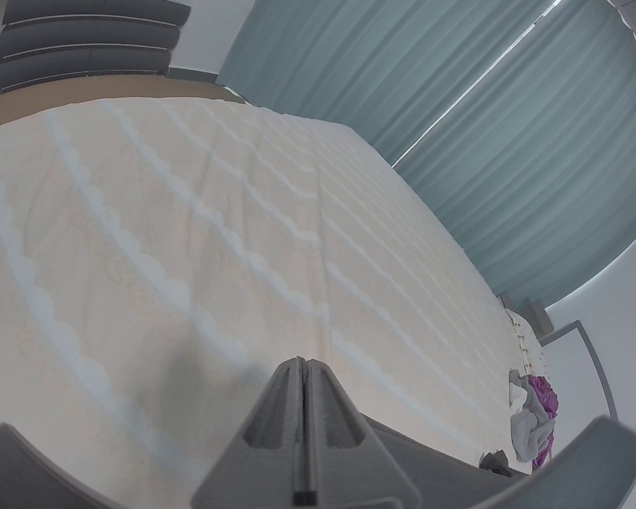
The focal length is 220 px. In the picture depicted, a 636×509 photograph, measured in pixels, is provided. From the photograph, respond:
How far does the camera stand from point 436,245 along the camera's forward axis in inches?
26.32

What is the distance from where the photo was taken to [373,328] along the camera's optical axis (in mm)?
242

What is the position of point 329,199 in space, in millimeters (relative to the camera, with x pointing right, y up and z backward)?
(20, 93, -360)

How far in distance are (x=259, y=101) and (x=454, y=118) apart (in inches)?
57.74

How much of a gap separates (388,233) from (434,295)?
0.162 metres

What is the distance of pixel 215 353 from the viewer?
128 mm

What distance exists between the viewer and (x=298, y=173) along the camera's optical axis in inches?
13.56

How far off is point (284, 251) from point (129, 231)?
0.145m

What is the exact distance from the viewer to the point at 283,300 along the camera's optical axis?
0.189 metres

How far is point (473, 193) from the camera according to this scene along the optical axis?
46.76 inches

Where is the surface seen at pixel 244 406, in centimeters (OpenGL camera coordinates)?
(-4.7, -10.0, -11.9)

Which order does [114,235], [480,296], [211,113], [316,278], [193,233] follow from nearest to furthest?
[114,235] < [193,233] < [316,278] < [211,113] < [480,296]

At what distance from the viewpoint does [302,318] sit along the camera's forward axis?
0.622 feet

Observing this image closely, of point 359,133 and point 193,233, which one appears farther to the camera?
point 359,133

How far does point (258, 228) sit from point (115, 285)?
143 millimetres

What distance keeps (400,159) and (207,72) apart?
6.235ft

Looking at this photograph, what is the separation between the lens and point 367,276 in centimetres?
29.5

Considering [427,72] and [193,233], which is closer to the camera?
[193,233]

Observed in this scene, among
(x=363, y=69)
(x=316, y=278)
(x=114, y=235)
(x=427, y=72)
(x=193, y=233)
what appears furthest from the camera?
(x=363, y=69)

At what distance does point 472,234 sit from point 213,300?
162.1cm

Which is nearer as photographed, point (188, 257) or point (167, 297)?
point (167, 297)

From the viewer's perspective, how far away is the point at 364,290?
271 millimetres

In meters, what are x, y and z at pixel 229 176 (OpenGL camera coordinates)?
(-0.105, 0.094, -0.238)
